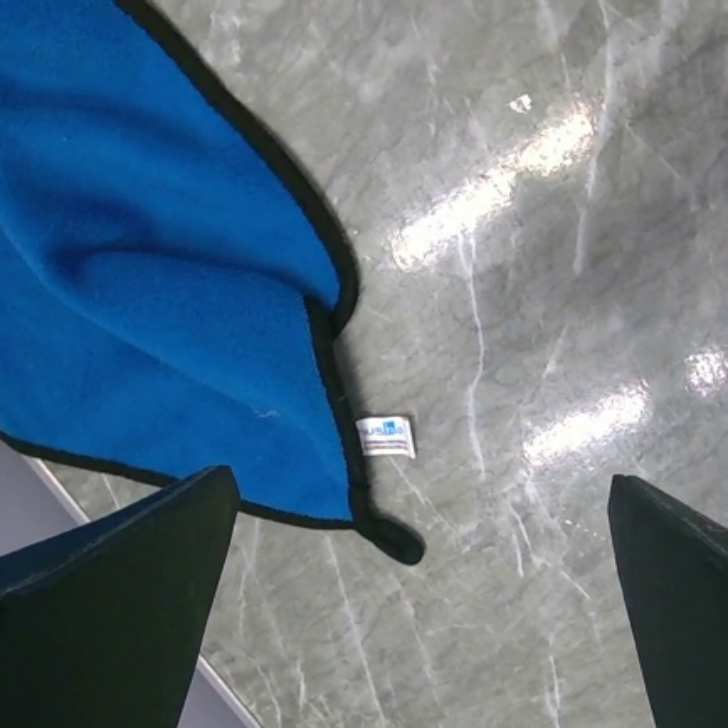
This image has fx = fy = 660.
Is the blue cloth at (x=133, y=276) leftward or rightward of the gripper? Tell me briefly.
From what I can see, left.

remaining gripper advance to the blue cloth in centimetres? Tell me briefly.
About 13.4 centimetres.

